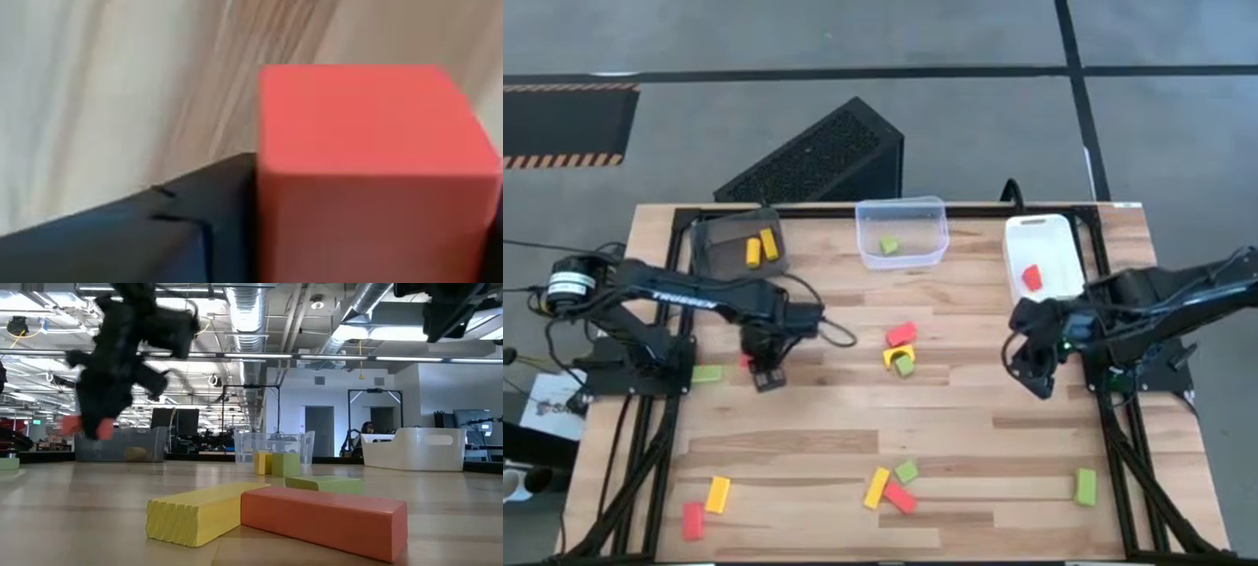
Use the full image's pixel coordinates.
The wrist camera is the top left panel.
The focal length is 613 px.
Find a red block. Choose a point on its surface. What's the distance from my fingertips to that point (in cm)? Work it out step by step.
Where the fingertips would meet: at (347, 185), depth ≈ 11.0 cm
Red block: at (375, 202), depth ≈ 7.8 cm
Ahead = object depth − fingertip depth = 7.8 − 11.0 = -3.2 cm
Right of the fingertips ≈ 0.1 cm
Down from the fingertips ≈ -0.3 cm
Distance = √(ahead² + right² + down²) = √((-3.2)² + 0.1² + (-0.3)²) = 3.2 cm
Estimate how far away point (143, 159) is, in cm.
15.8
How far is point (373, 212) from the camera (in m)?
0.078
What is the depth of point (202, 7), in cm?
13.7
